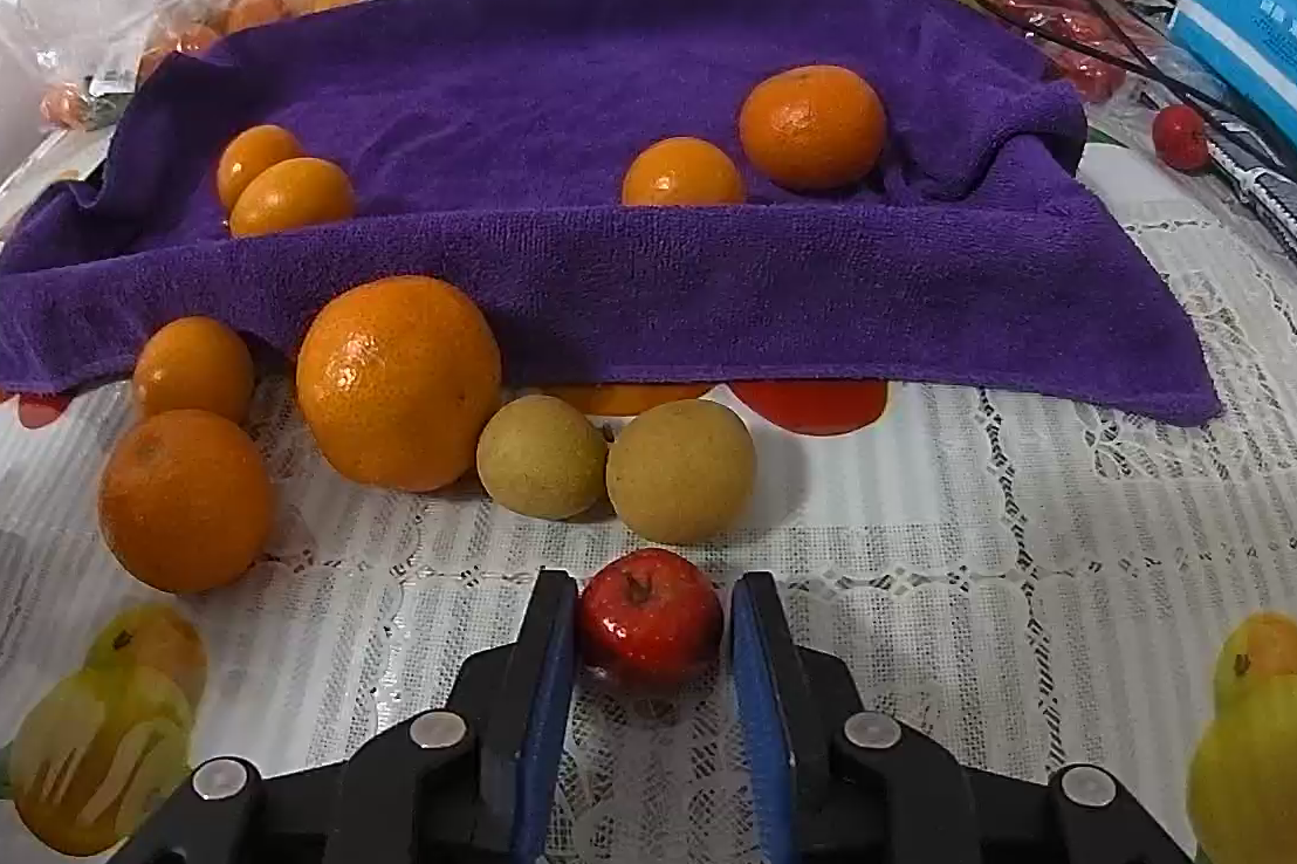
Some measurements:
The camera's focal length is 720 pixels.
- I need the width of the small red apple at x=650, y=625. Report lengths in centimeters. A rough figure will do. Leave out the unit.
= 2
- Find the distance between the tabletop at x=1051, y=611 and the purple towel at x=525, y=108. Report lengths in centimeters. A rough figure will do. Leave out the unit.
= 24
